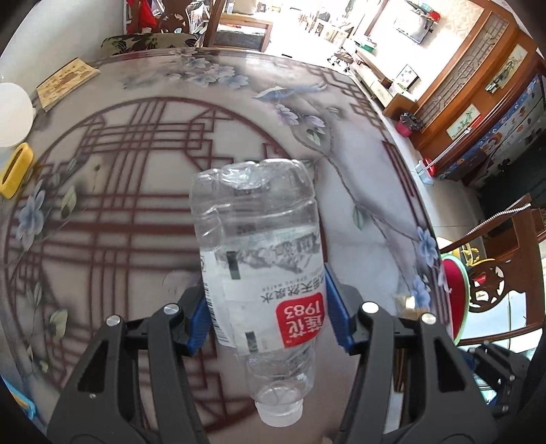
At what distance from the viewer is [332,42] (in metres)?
3.12

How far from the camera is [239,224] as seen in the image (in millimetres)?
86

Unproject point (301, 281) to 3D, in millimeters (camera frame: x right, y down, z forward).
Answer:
(13, 29, 87)

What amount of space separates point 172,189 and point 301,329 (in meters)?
0.18

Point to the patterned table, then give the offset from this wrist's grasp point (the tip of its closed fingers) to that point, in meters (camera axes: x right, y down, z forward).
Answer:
(113, 191), offset (-0.169, -0.059, 0.047)

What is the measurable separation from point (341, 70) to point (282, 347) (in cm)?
332.1

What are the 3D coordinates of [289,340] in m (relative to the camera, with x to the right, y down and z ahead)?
(0.008, 0.057, 0.083)

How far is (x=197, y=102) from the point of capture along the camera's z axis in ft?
0.87

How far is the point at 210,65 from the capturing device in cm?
32.3

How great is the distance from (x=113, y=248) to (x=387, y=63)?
11.845 ft

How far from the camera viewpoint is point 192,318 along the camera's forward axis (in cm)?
7.4

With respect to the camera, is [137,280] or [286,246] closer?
[286,246]

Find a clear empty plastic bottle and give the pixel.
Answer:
(259, 253)

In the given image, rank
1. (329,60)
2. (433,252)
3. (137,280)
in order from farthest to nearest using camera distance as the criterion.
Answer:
(329,60) > (433,252) > (137,280)

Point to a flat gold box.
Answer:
[67, 82]

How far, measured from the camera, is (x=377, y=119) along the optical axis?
0.39 metres

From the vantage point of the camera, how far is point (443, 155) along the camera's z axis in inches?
56.44

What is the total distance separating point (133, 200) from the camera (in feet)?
0.59

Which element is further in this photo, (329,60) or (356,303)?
(329,60)

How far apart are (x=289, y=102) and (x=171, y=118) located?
19.1cm
